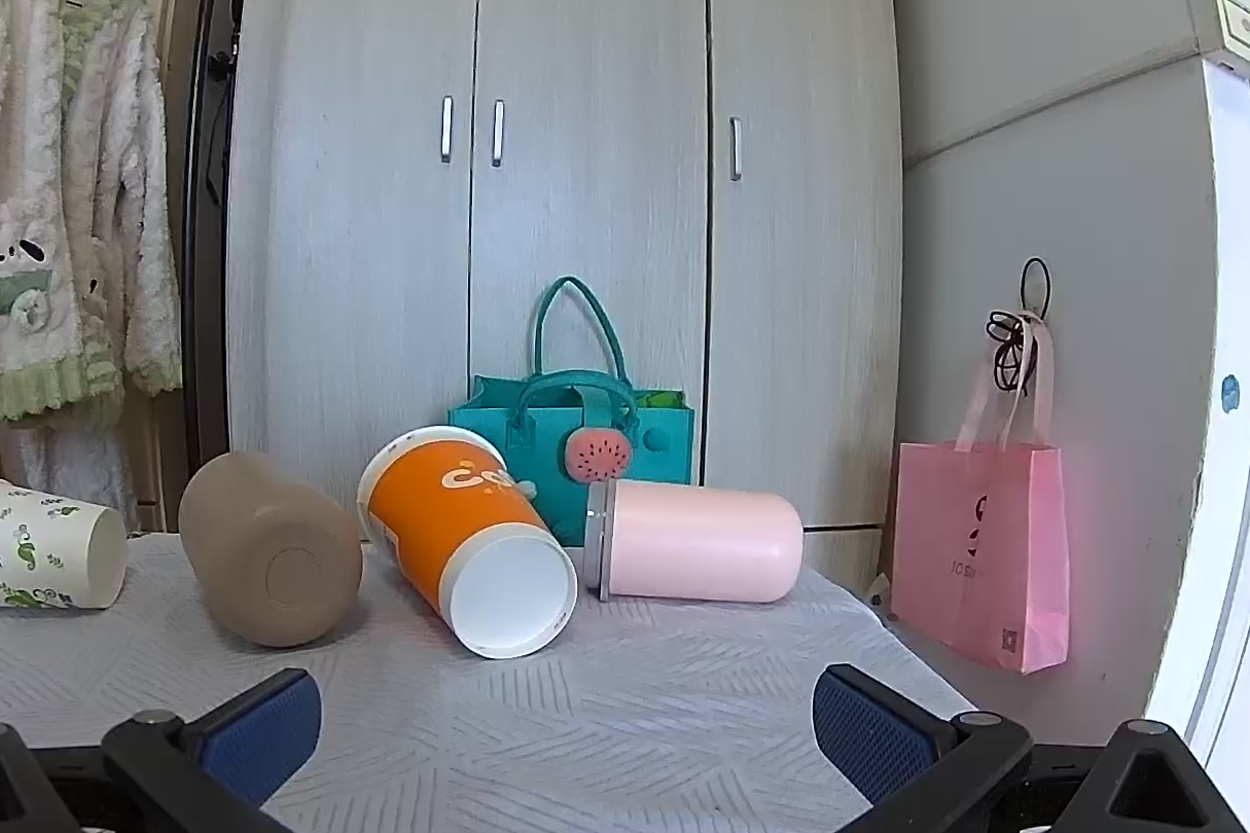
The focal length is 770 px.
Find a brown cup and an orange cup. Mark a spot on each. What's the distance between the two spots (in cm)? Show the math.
Brown cup: at (272, 552), depth ≈ 30.0 cm
Orange cup: at (437, 496), depth ≈ 35.2 cm
Gap in the image plane ≈ 6.6 cm
Depth gap = 35.2 − 30.0 = 5.2 cm
Distance = √(gap in the image plane² + depth gap²) = √(6.6² + 5.2²) = 8.4 cm
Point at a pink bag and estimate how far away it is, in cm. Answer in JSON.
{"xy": [979, 552], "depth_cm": 83.9}
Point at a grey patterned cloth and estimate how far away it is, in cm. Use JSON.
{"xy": [643, 752], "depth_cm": 25.4}
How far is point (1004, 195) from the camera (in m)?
0.873
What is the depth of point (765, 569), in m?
0.380
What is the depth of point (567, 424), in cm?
88.7
